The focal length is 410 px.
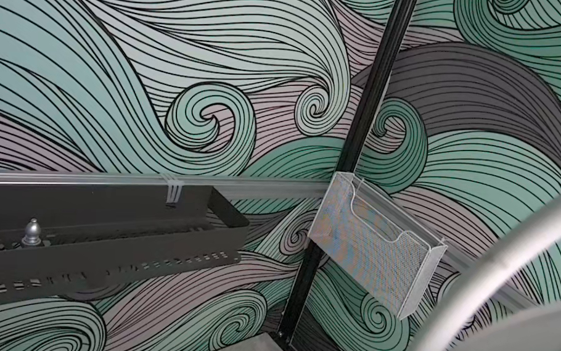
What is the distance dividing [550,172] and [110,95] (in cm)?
66.6

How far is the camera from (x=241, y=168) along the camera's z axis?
0.792 metres

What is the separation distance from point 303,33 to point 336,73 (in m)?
0.116

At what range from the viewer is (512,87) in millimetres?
670

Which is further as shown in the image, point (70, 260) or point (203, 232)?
point (203, 232)

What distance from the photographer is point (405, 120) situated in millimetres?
838

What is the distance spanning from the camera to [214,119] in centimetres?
72.1

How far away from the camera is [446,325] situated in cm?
7.3

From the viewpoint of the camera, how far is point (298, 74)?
77.5 centimetres

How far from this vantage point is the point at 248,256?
912 millimetres

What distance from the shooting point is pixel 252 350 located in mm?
976

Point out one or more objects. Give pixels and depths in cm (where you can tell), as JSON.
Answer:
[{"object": "clear plastic holder", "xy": [377, 251]}, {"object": "black perforated shelf", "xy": [24, 251], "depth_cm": 47.3}]

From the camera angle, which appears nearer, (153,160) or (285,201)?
(153,160)

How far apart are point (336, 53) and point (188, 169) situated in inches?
13.17

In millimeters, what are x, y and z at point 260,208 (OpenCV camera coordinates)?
(-33, 66, 874)

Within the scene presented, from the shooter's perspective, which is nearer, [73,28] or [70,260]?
[70,260]

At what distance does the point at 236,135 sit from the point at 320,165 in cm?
22.2

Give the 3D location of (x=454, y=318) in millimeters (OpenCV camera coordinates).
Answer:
(33, 26, 73)
